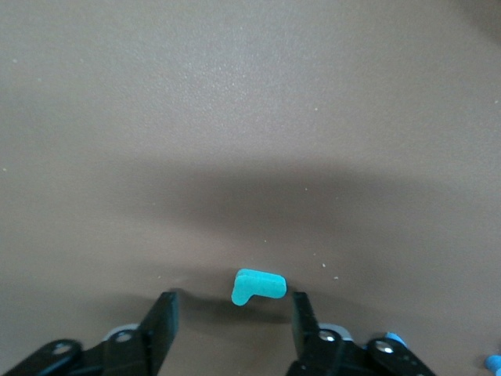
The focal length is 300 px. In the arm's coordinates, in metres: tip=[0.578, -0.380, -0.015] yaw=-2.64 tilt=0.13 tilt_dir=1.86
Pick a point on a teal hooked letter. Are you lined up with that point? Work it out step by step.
Teal hooked letter: pixel (258, 286)
Going straight down, the gripper lands at: (233, 306)
Error right in the image: about 0.014 m
Error up in the image: about 0.019 m
Image right, in the arm's axes = (cos(yaw), sin(yaw)) = (cos(-2.64), sin(-2.64)) = (-0.877, -0.481)
Image up, in the arm's axes = (-sin(yaw), cos(yaw)) = (0.481, -0.877)
Move = error right * image right + error up * image up = 0.014 * (-0.877, -0.481) + 0.019 * (0.481, -0.877) = (-0.003, -0.023) m
Goal = tip + move = (0.578, -0.380) + (-0.003, -0.023) = (0.575, -0.403) m
Length of the move = sqrt((-0.003)^2 + (-0.023)^2) = 0.023 m
Lined up (within 0.02 m)? 0.023 >= 0.02, so no
